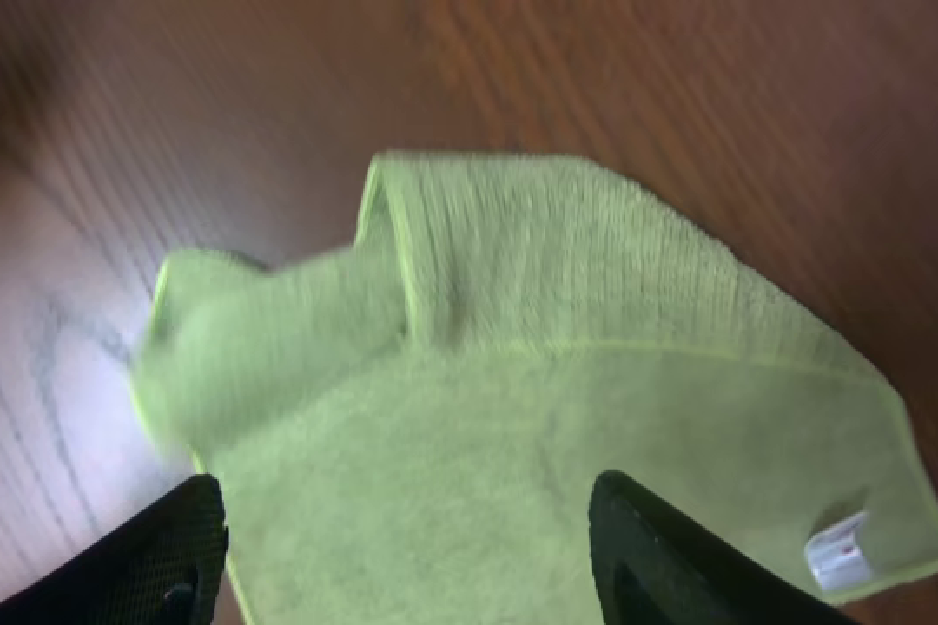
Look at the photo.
How far above or below the gripper's pointing line does the white tag sit in the in-hand camera? Report lengths in centimetres.
Answer:
down: 12.9cm
Distance from the end of the fingers to the cloth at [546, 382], please. Report lengths in centimetres.
Answer:
17.4cm
Looking at the gripper, is the white tag off to its left or its right?
Answer:
right
depth from camera for the white tag
Report lengths in centimetres.
Answer:
24.4cm
